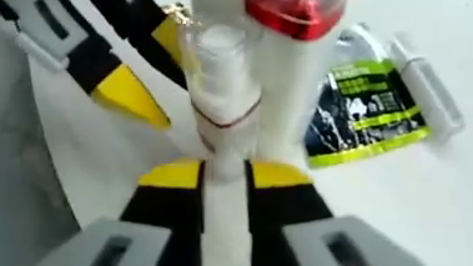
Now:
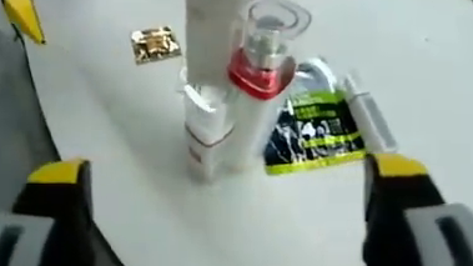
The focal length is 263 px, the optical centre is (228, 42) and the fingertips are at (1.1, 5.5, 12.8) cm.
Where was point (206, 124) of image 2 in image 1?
[217, 88]
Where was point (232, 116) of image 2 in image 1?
[257, 75]
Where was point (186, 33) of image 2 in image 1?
out of view
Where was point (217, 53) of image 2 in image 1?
out of view
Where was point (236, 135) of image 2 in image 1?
[265, 110]
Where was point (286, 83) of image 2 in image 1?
[335, 16]
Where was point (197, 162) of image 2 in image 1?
[212, 155]
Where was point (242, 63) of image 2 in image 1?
out of view
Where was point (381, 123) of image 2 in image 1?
[443, 93]
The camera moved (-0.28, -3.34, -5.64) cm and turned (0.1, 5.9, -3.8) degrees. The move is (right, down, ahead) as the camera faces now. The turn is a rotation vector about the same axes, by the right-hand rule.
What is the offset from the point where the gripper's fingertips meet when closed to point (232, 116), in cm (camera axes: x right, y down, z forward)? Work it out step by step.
Same point in image 1: (257, 75)
Lens distortion: small
Corrected for the turn = (257, 75) rotated by (-0.1, -5.9, 3.8) degrees = (228, 76)
Disparity in y = 76 − 116 = -40 px
Pixels from centre = 76 − 42 = 34 px
Depth = (focal length × move down − pixels from centre × move ahead) / disparity = (263 × (-3.34) − 34 × (-5.64)) / (-40) = (-878.42 − (-191.76)) / (-40) = -686.66 / (-40) = 17.2 cm
Right of the camera ≈ 0.3 cm
Down from the camera ≈ 5.0 cm
From the fingertips = (right, down, depth) − fingertips = (0.3, 5.0, 17.2) − (1.1, 5.5, 12.8) = (-0.8, -0.5, 4.4) cm
Between the fingers? no
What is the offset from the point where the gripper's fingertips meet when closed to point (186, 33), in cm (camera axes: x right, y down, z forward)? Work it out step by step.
Same point in image 1: out of view, so can't triangulate
Depth by eye ≈ 19.6 cm
Right of the camera = (x − centre x) × depth / focal length = (186 − 228) × 19.6 / 263 = -3.1 cm
Down from the camera = (y − centre y) × depth / focal length = (33 − 42) × 19.6 / 263 = -0.7 cm
From the fingertips = (right, down, depth) − fingertips = (-3.1, -0.7, 19.6) − (1.1, 5.5, 12.8) = (-4.2, -6.2, 6.8) cm
Between the fingers? no
